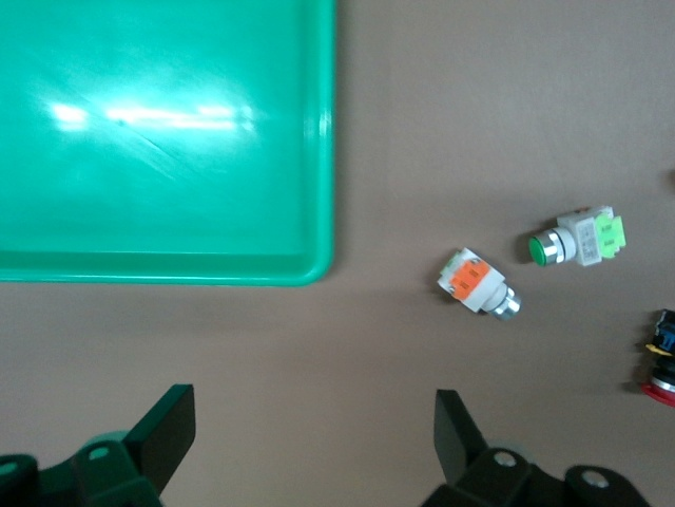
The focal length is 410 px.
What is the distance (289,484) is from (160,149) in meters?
0.33

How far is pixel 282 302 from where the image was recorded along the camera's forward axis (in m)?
0.36

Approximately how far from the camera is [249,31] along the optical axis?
0.30 metres

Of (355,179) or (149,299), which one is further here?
(149,299)

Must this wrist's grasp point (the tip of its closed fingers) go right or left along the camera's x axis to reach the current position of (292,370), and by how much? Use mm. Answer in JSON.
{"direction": "left", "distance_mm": 34}

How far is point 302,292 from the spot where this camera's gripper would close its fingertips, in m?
0.20

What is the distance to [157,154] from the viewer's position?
328 millimetres

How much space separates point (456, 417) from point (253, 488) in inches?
13.83

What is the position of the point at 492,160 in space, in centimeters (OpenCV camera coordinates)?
(12.2, -7.9, 32.8)

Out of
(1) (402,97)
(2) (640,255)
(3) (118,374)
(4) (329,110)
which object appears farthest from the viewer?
(3) (118,374)

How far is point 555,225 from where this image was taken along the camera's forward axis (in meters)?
0.34

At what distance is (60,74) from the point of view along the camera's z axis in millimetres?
313

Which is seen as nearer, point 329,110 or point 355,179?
point 329,110

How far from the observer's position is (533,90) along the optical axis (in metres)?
0.32

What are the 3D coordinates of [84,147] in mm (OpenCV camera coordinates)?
(-206, -89, 327)

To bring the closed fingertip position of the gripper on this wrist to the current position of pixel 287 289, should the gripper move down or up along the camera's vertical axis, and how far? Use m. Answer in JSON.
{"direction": "up", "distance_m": 0.035}

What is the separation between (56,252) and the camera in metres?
0.35

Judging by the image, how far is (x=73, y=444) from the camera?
1.291 ft

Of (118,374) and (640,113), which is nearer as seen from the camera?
(640,113)

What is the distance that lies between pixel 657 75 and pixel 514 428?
12.63 inches

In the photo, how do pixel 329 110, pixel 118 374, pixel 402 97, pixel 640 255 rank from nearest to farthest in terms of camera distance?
pixel 329 110
pixel 402 97
pixel 640 255
pixel 118 374

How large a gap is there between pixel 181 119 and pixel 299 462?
328 millimetres

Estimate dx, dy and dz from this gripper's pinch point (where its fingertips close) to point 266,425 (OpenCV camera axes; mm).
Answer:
(-61, 96, 223)

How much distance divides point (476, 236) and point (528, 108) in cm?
10.7

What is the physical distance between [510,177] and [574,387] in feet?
0.68

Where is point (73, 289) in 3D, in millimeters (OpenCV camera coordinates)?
(-235, 28, 356)

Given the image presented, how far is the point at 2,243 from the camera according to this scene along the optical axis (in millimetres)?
347
